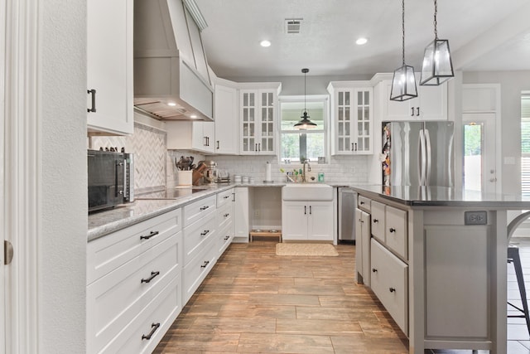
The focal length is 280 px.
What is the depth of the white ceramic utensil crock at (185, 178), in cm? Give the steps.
Opposite edges: (184, 170), (184, 186)
Actual size ≈ 19.4 cm
Size in the image = 186 − 170 = 16 px
Distance = focal length × actual size / size in the image = 280 × 19.4 / 16 = 339.5 cm
